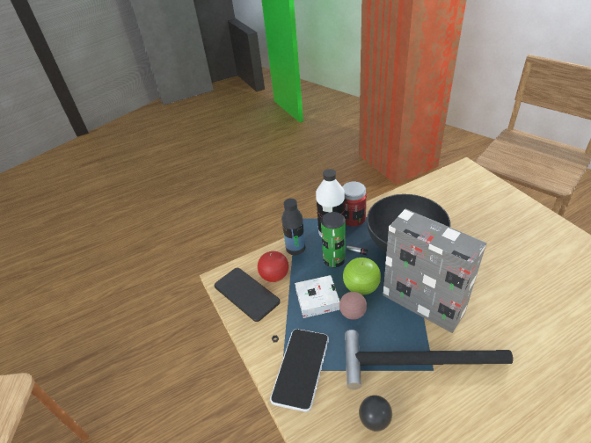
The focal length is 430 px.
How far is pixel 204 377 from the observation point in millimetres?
1853

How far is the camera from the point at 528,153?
2.07 m

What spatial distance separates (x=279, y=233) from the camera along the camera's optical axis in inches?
97.20

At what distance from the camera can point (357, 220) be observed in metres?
1.09

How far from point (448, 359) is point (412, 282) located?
0.16 meters

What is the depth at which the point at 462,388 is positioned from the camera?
2.539 ft

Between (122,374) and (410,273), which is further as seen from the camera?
(122,374)

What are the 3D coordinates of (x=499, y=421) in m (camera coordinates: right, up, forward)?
(0.350, -0.343, 0.725)

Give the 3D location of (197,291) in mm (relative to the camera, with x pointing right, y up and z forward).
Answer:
(-493, -353, 2206)

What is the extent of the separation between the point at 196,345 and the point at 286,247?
112.8cm

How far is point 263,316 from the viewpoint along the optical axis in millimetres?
922

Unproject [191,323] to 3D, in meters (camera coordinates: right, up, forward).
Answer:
(-0.491, -0.480, 2.066)

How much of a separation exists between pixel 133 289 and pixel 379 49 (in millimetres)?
1819

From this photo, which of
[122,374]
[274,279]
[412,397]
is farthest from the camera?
[122,374]

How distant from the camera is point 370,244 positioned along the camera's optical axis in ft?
3.46

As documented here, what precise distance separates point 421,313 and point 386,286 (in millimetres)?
89

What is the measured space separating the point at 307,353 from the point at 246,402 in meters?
1.05

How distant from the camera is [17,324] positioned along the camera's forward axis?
2.15 m

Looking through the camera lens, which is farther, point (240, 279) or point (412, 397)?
point (240, 279)

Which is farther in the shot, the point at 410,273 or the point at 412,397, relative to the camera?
the point at 410,273

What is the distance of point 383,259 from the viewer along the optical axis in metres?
1.02

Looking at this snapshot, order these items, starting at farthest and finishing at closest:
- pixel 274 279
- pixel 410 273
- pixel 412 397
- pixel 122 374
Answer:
pixel 122 374 > pixel 274 279 > pixel 410 273 > pixel 412 397

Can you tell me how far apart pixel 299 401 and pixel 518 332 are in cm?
45.5
